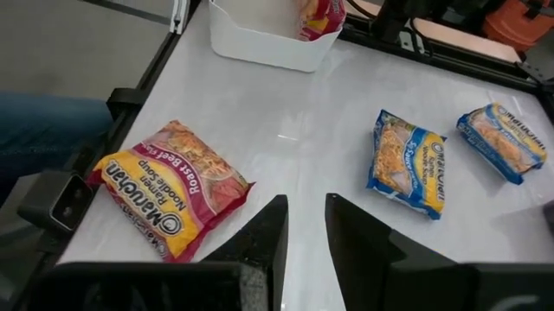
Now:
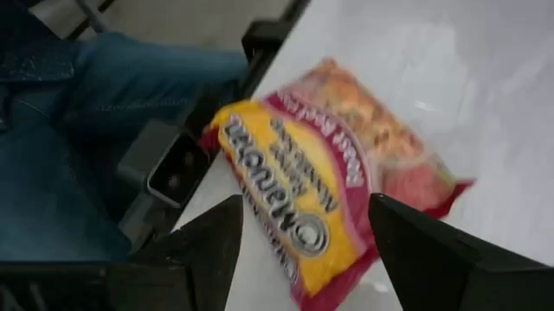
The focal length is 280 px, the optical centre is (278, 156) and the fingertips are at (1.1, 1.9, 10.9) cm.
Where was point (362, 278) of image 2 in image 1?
[202, 242]
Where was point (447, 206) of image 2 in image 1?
[244, 198]
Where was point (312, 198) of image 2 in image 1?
[171, 203]
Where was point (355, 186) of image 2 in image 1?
[194, 193]
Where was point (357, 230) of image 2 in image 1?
[197, 216]
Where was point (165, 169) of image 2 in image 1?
[62, 202]
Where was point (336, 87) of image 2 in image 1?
[180, 139]
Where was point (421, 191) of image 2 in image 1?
[230, 191]
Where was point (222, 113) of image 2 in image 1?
[103, 160]
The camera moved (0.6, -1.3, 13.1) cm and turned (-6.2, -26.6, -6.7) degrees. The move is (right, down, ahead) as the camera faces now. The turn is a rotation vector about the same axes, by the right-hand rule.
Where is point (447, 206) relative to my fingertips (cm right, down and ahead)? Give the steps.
Match in image 1: (244, 198)
Lens distortion: small
With the camera's turn undone = (244, 198) rotated by (6.2, 26.6, 6.7) degrees = (374, 172)
Parallax in x = 374 − 447 = -73 px
Pixels from centre = 374 − 278 = 96 px
Depth = (focal length × move right − pixels from centre × move ahead) / parallax = (280 × 0.6 − 96 × 13.1) / (-73) = (168 − 1257.6) / (-73) = -1089.6 / (-73) = 14.9 cm
Right of the camera = (x − centre x) × depth / focal length = (447 − 278) × 14.9 / 280 = 9.0 cm
Down from the camera = (y − centre y) × depth / focal length = (206 − 156) × 14.9 / 280 = 2.7 cm
Offset = (right, down, depth) − fingertips = (9.0, 2.7, 14.9) − (1.1, 1.9, 10.9) = (7.9, 0.8, 4.0) cm
Would the fingertips close on that exact spot? no
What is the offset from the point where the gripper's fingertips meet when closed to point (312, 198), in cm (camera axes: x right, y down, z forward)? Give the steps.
Match in image 1: (171, 203)
Lens distortion: small
With the camera's turn undone = (171, 203) rotated by (6.2, 26.6, 6.7) degrees = (303, 165)
Parallax in y = 165 − 198 = -33 px
Pixels from centre = 165 − 156 = 9 px
Depth = (focal length × move down − pixels from centre × move ahead) / parallax = (280 × (-1.3) − 9 × 13.1) / (-33) = (-364 − 117.9) / (-33) = -481.9 / (-33) = 14.6 cm
Right of the camera = (x − centre x) × depth / focal length = (312 − 278) × 14.6 / 280 = 1.8 cm
Down from the camera = (y − centre y) × depth / focal length = (198 − 156) × 14.6 / 280 = 2.2 cm
Offset = (right, down, depth) − fingertips = (1.8, 2.2, 14.6) − (1.1, 1.9, 10.9) = (0.7, 0.3, 3.7) cm
Would the fingertips close on that exact spot? no
